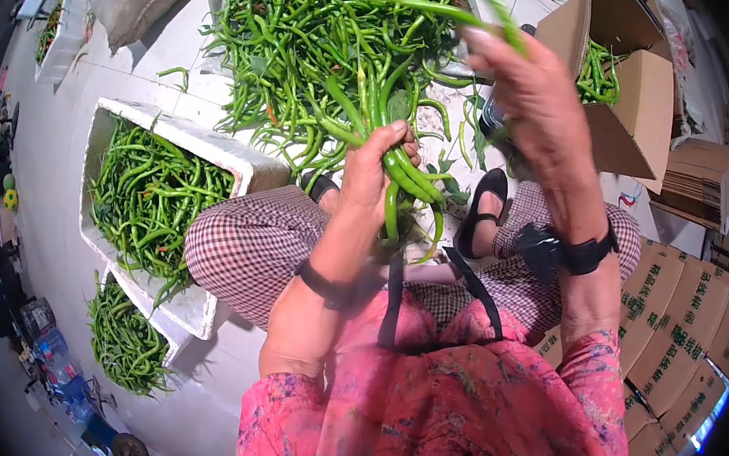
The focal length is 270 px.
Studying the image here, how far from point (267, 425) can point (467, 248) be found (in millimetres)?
571

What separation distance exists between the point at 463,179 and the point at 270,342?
573mm

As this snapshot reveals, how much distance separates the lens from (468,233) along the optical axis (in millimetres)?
630

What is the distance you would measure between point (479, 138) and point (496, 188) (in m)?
0.13

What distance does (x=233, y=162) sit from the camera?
1.371 ft

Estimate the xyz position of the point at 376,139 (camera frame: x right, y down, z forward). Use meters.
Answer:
(0.012, -0.087, 0.257)

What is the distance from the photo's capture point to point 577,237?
0.587ft

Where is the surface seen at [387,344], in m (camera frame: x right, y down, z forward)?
(0.031, 0.155, 0.334)

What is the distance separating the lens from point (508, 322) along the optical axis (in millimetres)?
360

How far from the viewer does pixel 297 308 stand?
0.956ft

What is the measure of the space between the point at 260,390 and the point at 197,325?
419 millimetres

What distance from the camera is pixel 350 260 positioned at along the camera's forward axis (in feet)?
0.96

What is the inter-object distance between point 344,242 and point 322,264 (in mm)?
35

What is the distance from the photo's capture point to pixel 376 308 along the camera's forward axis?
0.40 metres

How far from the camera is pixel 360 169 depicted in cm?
26.3

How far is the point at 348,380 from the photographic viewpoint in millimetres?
257

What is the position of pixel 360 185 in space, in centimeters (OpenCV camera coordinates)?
(-0.4, -4.3, 26.6)
